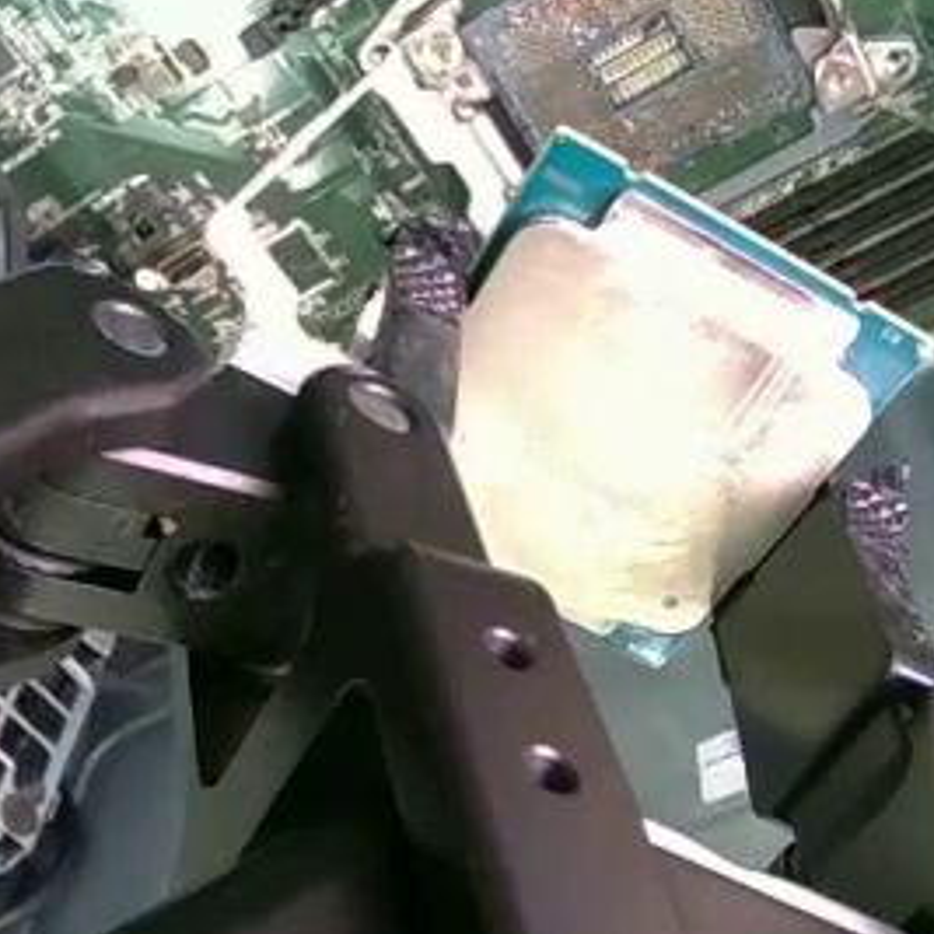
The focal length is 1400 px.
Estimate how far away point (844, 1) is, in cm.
28.3
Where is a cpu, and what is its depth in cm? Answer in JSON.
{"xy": [680, 435], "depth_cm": 14.3}
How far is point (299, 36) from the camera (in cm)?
29.3
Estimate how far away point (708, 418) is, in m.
0.142
